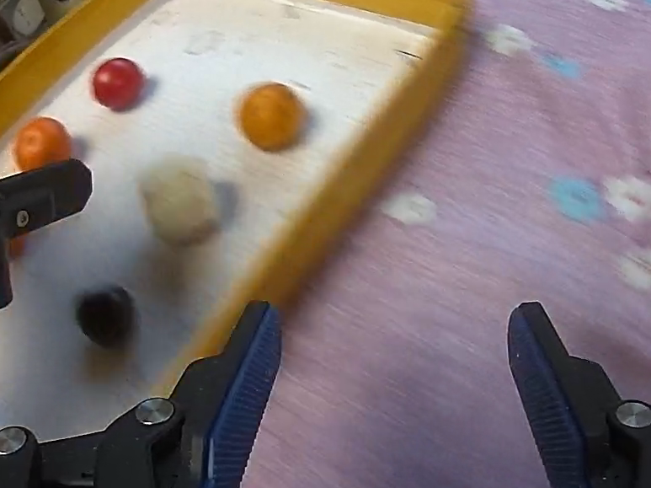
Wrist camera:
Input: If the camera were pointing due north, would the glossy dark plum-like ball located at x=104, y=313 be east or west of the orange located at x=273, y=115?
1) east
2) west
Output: 2
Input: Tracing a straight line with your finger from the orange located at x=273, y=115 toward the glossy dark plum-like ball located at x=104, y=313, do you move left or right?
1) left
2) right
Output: 1
